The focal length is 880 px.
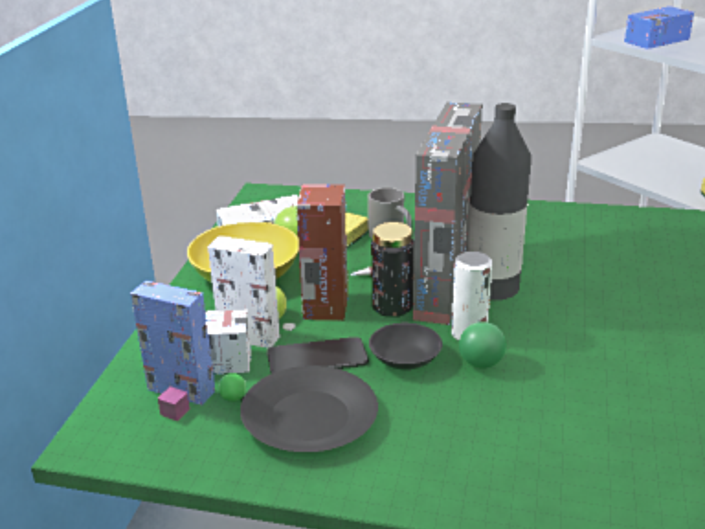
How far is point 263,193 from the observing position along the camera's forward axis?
1853mm

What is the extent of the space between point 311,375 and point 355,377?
0.065m

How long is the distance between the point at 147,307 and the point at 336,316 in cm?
34.4

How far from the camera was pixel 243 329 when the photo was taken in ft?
4.169

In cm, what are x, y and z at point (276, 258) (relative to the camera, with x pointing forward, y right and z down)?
(158.0, -13.6, -1.1)

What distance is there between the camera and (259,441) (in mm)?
1164

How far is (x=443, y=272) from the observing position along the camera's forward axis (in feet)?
4.461

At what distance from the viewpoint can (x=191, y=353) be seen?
46.90 inches

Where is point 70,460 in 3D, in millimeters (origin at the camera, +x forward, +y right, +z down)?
(1135, -373, 259)

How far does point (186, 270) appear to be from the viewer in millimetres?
1574

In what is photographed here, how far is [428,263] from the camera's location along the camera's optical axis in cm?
135.9

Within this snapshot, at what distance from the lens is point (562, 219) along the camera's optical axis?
171.2 cm

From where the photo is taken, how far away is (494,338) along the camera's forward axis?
4.153 feet

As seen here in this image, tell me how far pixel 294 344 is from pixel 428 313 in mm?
219

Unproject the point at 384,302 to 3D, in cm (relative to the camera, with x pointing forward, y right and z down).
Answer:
(140.8, 5.1, 6.0)

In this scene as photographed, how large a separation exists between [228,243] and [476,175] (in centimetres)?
39.4
